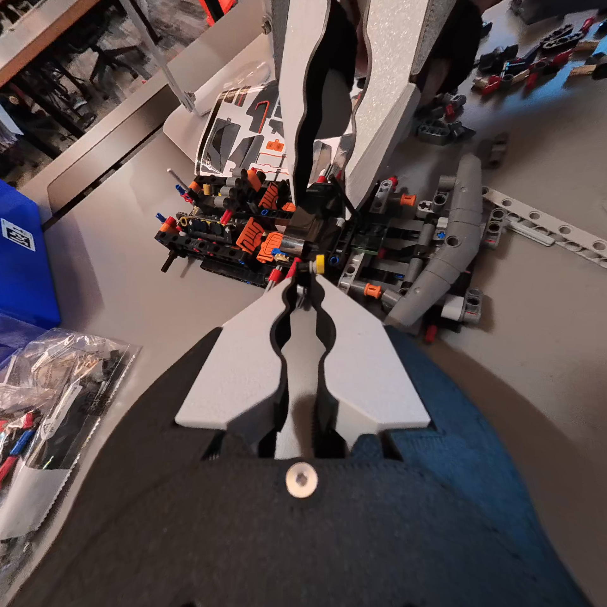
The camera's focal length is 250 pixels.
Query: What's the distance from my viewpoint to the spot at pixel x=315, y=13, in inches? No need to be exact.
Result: 5 inches from the camera.
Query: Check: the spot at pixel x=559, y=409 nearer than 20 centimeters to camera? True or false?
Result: true
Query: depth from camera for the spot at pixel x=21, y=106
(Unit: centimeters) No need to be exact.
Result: I'd estimate 264 centimeters.
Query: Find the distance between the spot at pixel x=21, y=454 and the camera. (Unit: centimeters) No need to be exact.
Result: Its depth is about 18 centimeters.
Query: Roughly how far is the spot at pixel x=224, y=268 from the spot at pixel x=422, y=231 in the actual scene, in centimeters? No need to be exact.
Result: approx 14 centimeters
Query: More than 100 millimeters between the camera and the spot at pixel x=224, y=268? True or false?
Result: true
